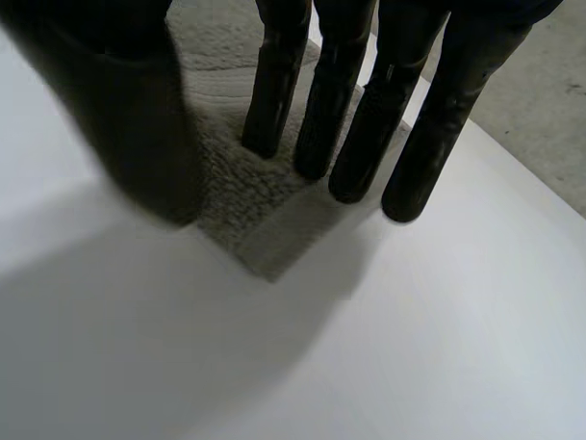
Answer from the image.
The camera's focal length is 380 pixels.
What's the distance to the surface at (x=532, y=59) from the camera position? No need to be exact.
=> ~50 cm
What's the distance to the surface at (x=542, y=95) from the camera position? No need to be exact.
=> ~51 cm
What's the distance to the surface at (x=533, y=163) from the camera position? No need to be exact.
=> ~54 cm
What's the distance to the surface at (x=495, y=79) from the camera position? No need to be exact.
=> ~53 cm
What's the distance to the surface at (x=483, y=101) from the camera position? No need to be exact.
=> ~55 cm
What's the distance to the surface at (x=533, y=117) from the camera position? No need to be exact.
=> ~52 cm
